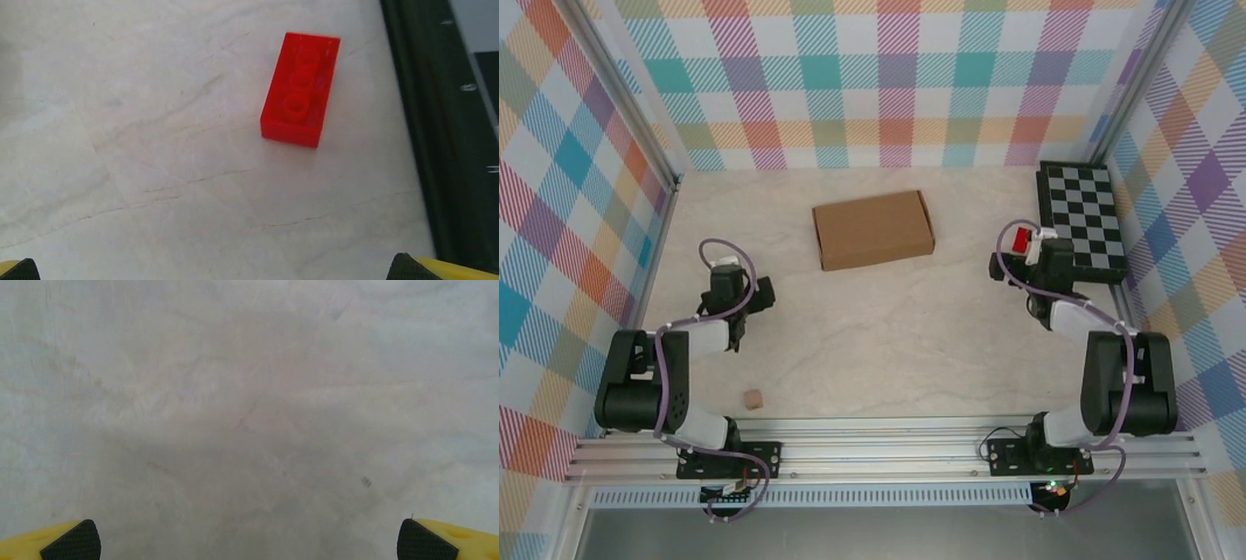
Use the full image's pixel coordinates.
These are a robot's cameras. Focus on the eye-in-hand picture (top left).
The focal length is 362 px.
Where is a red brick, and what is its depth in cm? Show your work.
Location: (300, 88)
Endpoints: (287, 143), (310, 34)
Apparent span = sqrt((310 - 287)^2 + (143 - 34)^2) = 111 px
Physical span ≈ 6.5 cm
Distance = focal length * physical span / apparent span = 362 * 6.5 / 111 = 21.2 cm
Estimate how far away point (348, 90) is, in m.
0.214
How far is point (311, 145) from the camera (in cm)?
19.5
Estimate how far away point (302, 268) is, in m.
0.173
